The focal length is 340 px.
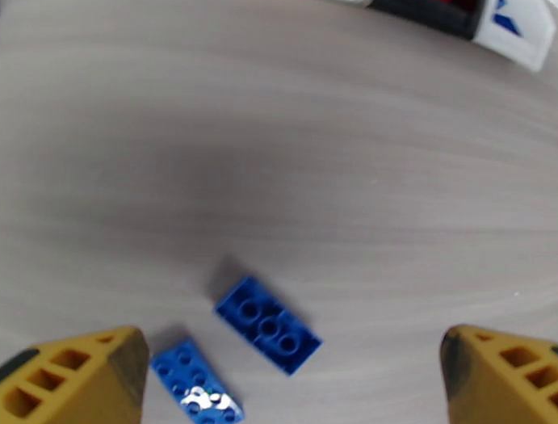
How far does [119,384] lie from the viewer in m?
0.076

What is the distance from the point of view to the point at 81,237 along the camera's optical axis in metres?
0.196

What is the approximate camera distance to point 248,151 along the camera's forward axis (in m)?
0.227

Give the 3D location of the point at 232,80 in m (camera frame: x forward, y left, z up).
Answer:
(0.231, 0.034, 0.095)

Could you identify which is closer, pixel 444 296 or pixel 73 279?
pixel 73 279

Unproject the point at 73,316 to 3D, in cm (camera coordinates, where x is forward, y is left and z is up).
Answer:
(18.7, 14.1, -7.4)

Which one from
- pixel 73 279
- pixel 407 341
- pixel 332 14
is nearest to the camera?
pixel 73 279

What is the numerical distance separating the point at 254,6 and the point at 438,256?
0.256 meters

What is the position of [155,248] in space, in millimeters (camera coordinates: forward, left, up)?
(206, 80, -24)

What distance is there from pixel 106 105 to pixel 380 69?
22.3 centimetres

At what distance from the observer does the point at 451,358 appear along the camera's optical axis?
8.6cm

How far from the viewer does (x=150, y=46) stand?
222mm

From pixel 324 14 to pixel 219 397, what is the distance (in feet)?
1.006

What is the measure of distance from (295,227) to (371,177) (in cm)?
6.9

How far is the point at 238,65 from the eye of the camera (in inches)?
9.19

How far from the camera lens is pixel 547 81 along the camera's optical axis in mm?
324

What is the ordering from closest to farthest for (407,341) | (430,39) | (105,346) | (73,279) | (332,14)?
(105,346) → (73,279) → (407,341) → (332,14) → (430,39)

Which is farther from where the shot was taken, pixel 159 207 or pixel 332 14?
pixel 332 14

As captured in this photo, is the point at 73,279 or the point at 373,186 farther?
the point at 373,186

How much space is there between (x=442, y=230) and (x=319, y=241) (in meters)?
0.107

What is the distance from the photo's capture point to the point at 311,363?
8.53 inches

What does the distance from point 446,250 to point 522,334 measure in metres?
0.153

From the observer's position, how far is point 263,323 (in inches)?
7.84
